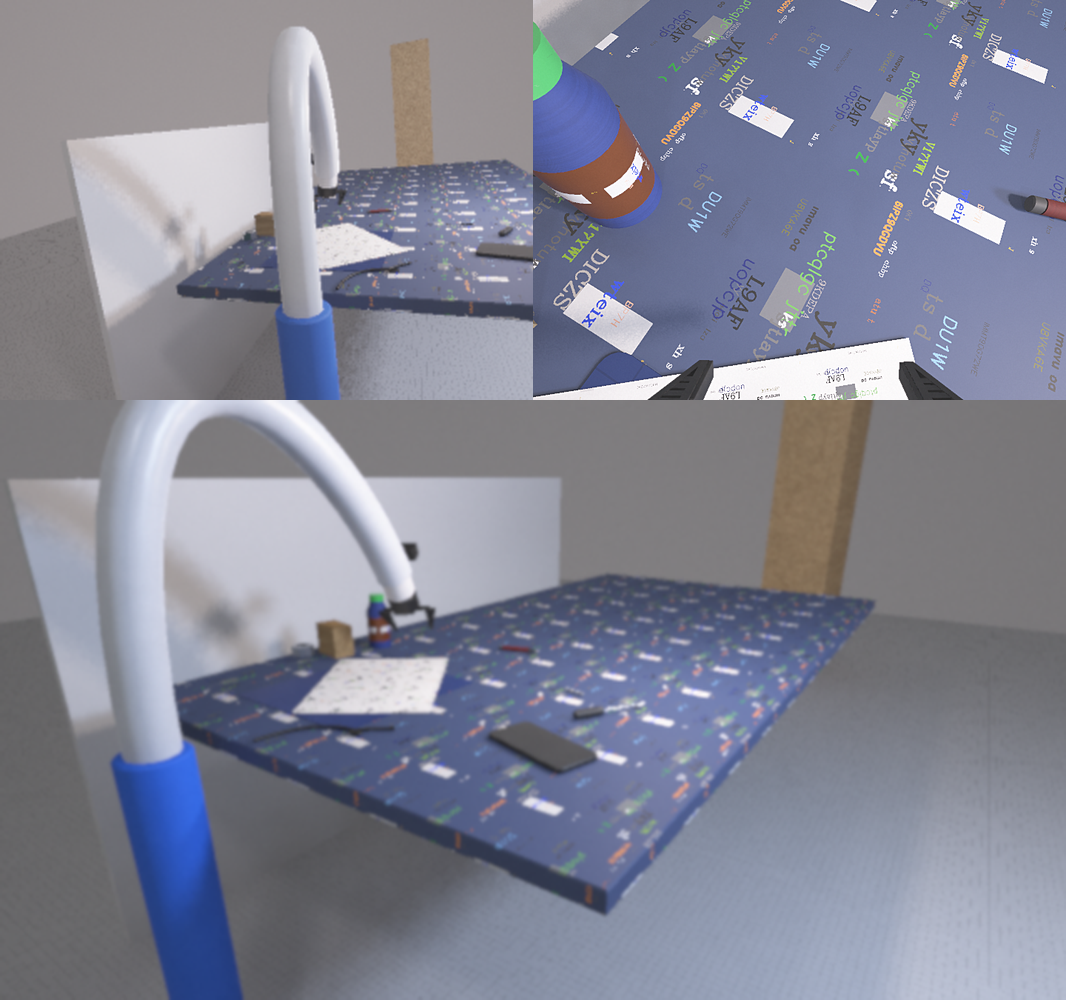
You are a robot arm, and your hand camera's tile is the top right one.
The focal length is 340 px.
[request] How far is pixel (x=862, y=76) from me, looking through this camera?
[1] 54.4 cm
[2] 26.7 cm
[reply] 2
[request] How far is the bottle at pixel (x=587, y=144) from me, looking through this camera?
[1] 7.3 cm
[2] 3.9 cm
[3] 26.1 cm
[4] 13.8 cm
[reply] 4
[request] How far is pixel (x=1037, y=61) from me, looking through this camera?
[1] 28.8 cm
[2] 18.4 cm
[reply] 1
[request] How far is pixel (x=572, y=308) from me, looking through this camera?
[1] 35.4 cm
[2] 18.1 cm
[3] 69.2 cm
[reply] 2
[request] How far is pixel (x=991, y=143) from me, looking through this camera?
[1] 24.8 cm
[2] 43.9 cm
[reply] 1
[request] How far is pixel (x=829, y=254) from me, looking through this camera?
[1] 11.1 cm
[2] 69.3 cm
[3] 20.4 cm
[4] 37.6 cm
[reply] 3
